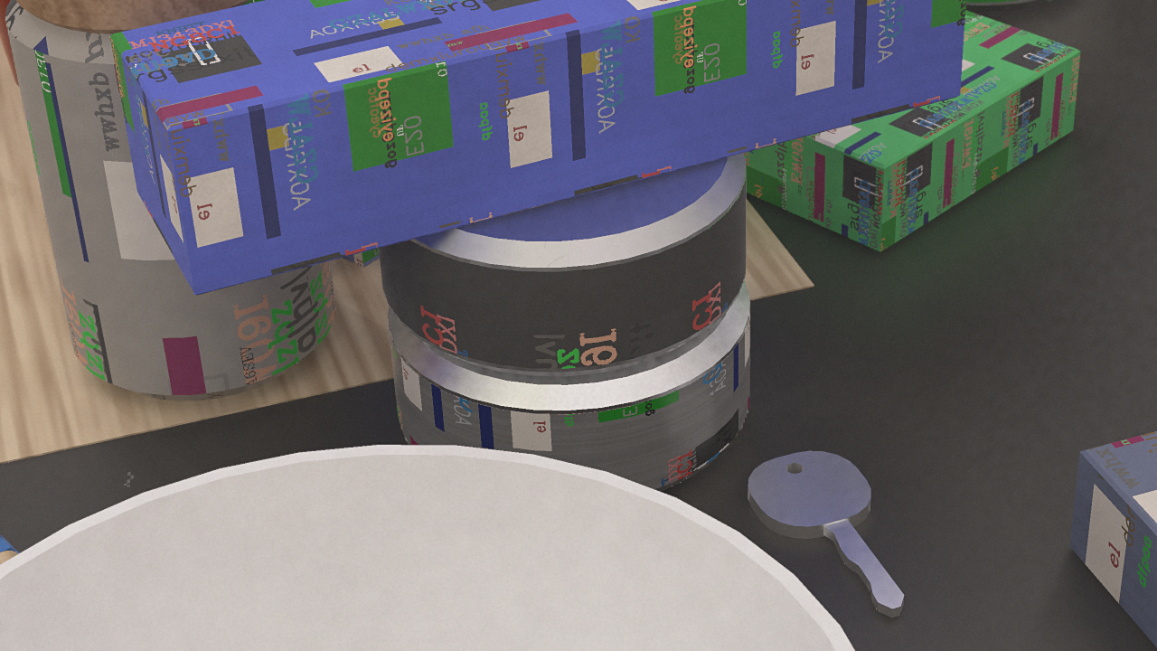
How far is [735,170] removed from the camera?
49.4 centimetres

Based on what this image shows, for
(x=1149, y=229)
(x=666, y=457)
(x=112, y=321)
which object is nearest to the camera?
(x=666, y=457)

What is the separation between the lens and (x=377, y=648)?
1.383ft

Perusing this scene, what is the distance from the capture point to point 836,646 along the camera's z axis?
0.362 metres

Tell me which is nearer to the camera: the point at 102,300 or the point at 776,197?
the point at 102,300

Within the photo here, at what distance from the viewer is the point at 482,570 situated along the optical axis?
1.369ft

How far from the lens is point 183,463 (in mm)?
526

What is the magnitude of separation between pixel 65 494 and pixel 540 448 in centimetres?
11.6

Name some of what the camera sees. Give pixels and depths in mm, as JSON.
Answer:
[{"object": "key", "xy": [823, 510], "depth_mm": 496}]

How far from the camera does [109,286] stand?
52.4 centimetres

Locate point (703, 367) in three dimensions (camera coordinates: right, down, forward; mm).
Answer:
(28, 9, 494)

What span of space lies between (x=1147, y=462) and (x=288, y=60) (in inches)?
7.82

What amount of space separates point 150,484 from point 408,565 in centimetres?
12.2

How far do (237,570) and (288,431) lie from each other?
123 millimetres

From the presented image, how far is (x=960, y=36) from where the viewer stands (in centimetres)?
50.4

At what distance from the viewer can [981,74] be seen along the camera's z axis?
24.19 inches

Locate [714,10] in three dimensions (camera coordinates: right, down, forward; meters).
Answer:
(0.029, -0.067, 0.473)

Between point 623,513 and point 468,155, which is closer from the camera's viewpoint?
point 623,513
